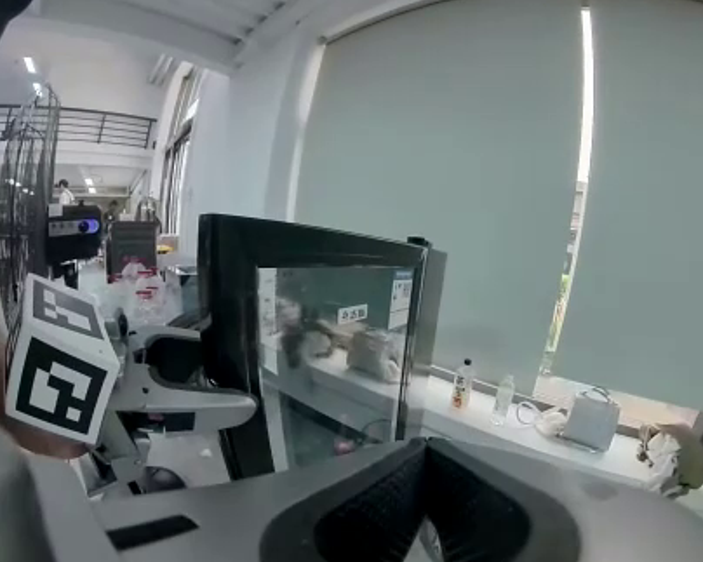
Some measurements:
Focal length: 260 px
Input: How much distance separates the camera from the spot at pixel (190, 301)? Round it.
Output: 63 inches
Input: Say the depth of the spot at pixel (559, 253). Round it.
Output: 33 inches
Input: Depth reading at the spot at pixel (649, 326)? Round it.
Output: 23 inches
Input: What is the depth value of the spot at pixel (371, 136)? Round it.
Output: 60 inches
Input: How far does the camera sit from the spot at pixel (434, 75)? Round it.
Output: 48 inches
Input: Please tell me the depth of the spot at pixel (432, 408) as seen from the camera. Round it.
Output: 41 inches
